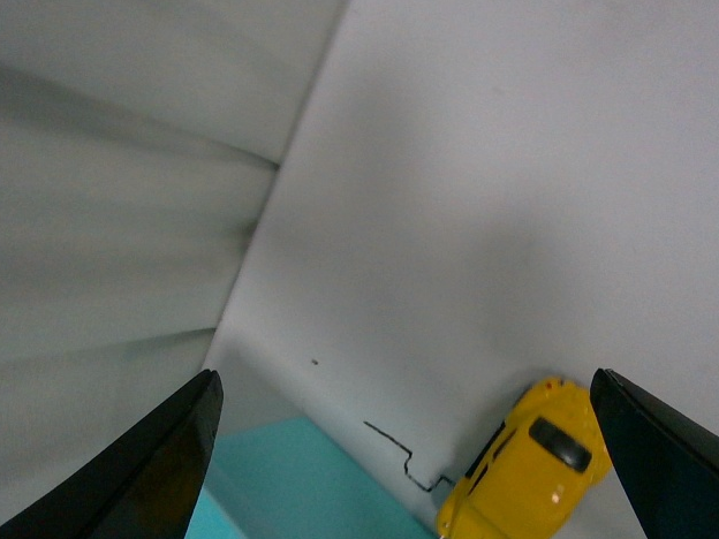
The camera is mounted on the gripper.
In this image, the depth of the toy at pixel column 524, row 465 is roughly 8in.
From the lens, pixel column 236, row 377 is about 13in away.
In this image, the depth of pixel column 76, row 212 is roughly 8in.
Of pixel column 350, row 62 and pixel column 194, row 156, nearest the camera position is pixel column 194, row 156.
Measured from the camera, the closer of pixel column 696, row 303 and pixel column 244, row 382 is pixel column 696, row 303.
The estimated depth of pixel column 365, row 470 from the camera is 11in.
